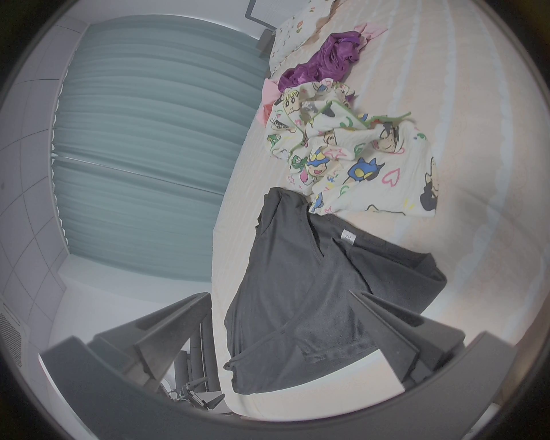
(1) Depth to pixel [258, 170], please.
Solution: 0.57 m.
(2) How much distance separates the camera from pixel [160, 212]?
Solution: About 1.49 m.
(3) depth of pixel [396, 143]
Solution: Approximately 0.12 m.
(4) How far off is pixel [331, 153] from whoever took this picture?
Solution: Looks like 0.17 m.
